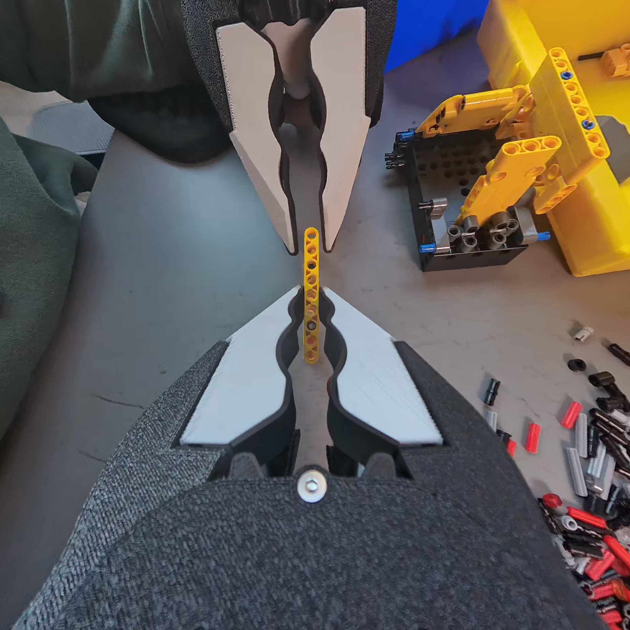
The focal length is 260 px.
Which object, the spot at (470, 346) or the spot at (324, 262), has more distance to the camera? The spot at (324, 262).
The spot at (470, 346) is how far from the spot at (47, 422) (inches)? 11.8 in.
What distance is the spot at (81, 275) from the camera at (inches)? 8.6 in.
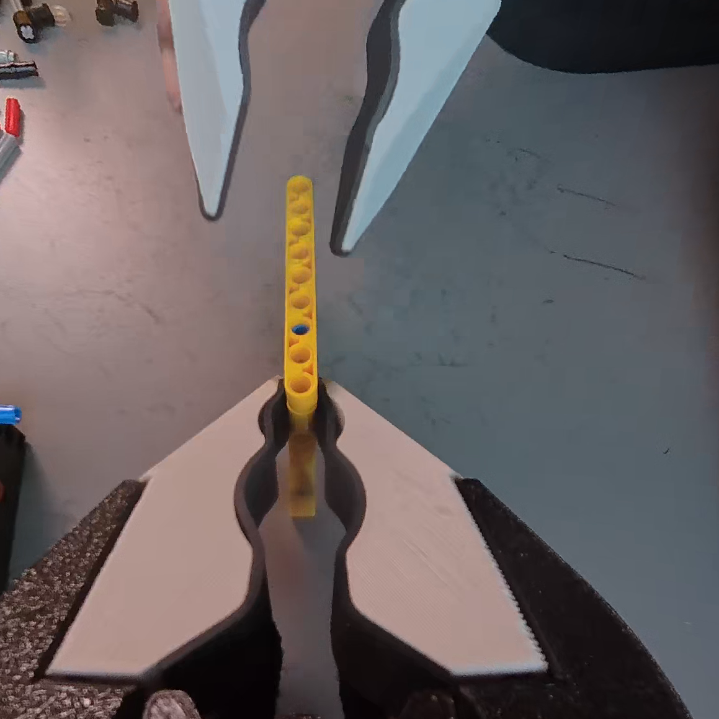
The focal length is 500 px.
Which object, the spot at (414, 274) or the spot at (452, 12), has more distance to the camera? The spot at (414, 274).
The spot at (31, 437) is how far from the spot at (559, 672) (inches)? 6.0 in.
What distance is the spot at (31, 437) from the camera at (inches)? 5.6 in.
